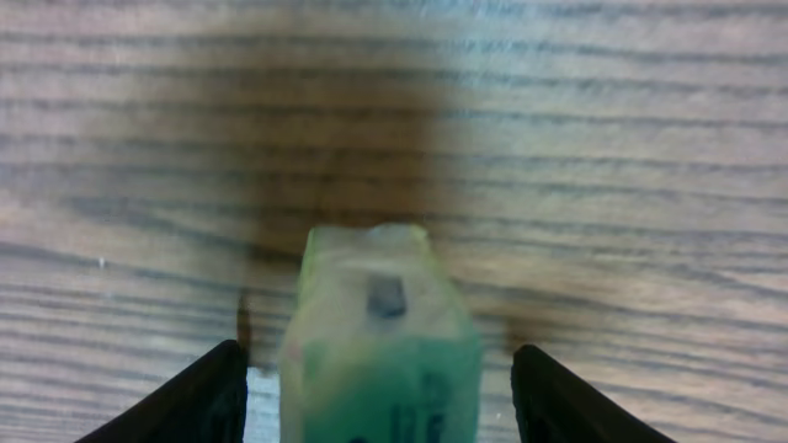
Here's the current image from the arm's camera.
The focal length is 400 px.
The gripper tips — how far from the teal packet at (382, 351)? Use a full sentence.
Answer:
Right now, the teal packet at (382, 351) is 2.2 centimetres from the gripper tips.
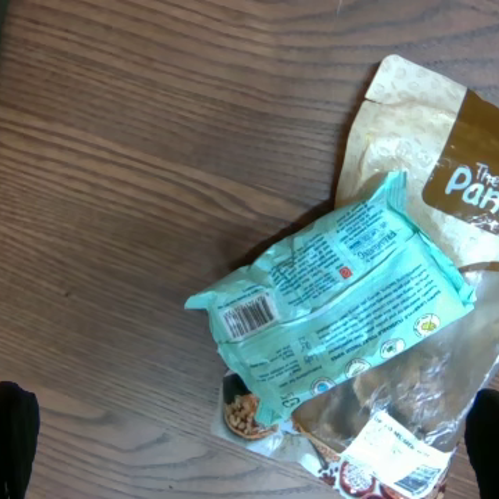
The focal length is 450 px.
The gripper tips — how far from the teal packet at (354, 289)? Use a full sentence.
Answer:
Right now, the teal packet at (354, 289) is 13.0 centimetres from the gripper tips.
